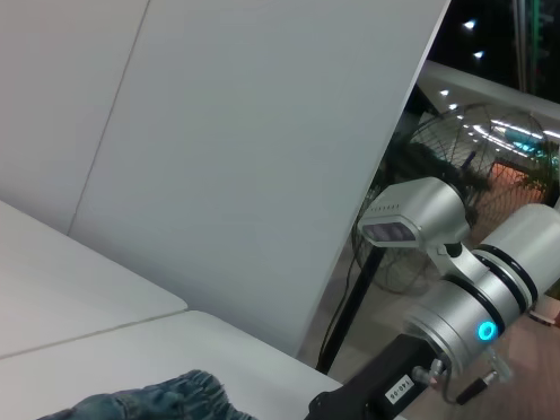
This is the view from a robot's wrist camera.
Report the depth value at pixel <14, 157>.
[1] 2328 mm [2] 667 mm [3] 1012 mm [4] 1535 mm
[3]
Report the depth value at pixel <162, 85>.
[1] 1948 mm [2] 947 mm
[2]
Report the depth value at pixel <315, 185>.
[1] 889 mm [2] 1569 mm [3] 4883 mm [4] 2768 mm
[1]
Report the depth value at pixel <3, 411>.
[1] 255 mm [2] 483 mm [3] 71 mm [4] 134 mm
[2]
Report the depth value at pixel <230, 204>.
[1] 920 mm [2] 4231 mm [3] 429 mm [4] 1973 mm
[1]
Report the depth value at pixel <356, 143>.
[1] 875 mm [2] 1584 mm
[1]
